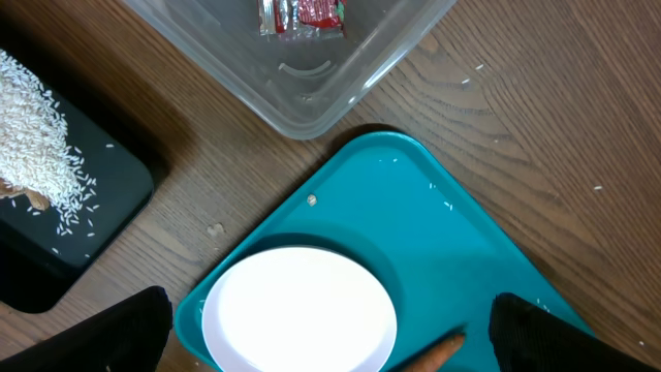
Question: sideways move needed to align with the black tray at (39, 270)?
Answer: left 27.7 cm

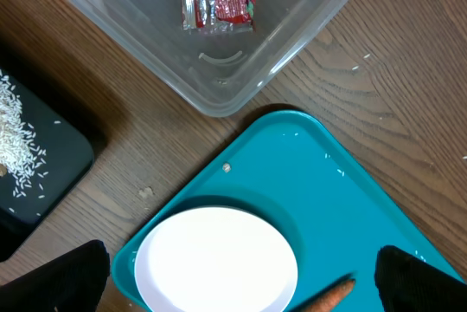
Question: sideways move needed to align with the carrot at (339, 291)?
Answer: right 12.0 cm

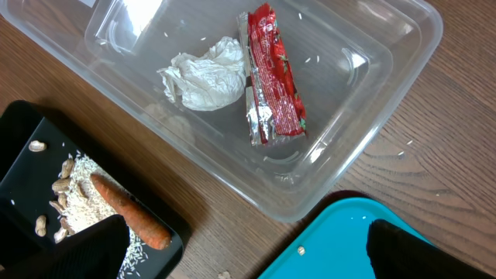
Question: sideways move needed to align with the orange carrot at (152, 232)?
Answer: left 11.0 cm

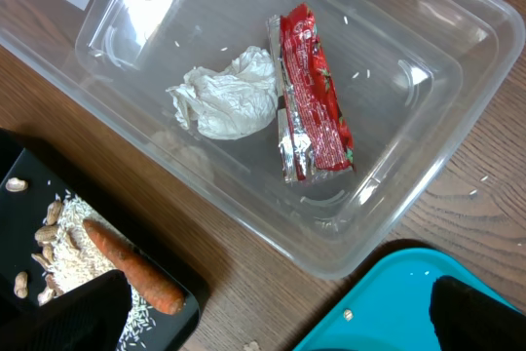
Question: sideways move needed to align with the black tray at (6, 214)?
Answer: left 29.3 cm

